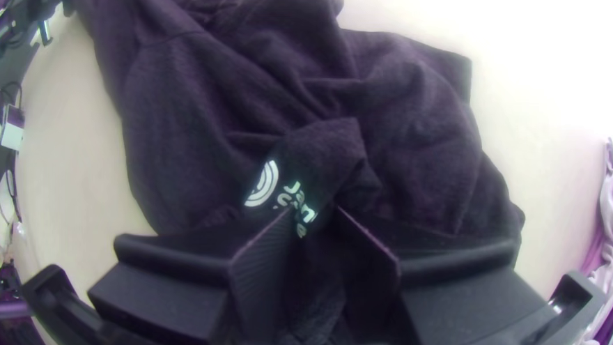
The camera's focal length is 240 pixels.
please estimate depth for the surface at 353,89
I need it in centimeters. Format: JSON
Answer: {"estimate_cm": 11.2}
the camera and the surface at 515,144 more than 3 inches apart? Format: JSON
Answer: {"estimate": true}
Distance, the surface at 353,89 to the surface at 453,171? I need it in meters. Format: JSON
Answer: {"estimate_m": 0.065}
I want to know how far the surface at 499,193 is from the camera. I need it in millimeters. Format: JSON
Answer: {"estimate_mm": 94}
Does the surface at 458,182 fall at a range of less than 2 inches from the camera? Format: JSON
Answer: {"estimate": false}
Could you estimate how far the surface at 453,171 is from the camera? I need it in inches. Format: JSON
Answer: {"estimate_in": 4.0}
